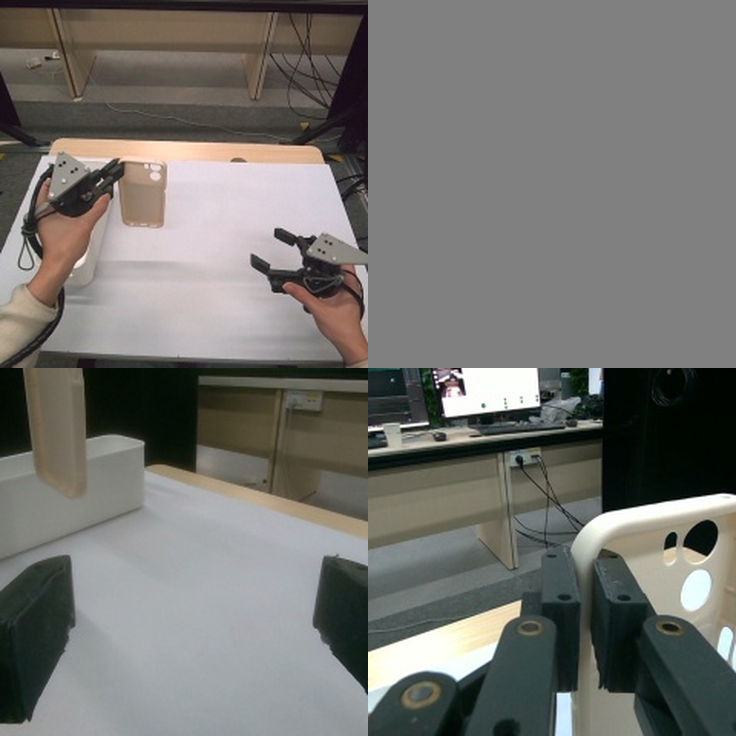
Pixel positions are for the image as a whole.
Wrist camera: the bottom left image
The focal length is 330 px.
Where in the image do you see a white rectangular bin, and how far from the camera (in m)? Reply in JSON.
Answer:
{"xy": [25, 502], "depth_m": 0.369}

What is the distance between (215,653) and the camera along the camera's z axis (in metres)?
0.263

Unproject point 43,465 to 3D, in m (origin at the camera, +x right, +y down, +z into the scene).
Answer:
(-0.131, -0.081, 0.304)

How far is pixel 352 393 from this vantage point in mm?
1458

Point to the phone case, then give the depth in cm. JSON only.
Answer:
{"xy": [55, 425], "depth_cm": 26.6}

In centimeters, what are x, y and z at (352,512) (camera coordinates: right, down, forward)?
(99.2, -23.2, 202.8)

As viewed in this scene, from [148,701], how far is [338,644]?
0.168m

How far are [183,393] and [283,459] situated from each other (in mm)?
714

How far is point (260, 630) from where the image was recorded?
0.284m

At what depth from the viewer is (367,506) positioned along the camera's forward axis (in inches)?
83.03

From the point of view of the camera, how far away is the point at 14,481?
0.352 m

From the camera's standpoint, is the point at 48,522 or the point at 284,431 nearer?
the point at 48,522

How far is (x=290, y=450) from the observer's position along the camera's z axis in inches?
68.99

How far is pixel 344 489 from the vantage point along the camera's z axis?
2332mm

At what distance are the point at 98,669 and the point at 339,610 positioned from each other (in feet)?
0.670

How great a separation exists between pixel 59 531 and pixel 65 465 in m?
0.162

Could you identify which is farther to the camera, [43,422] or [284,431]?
[284,431]

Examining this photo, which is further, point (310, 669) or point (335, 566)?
point (310, 669)

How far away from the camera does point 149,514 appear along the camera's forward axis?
1.590ft
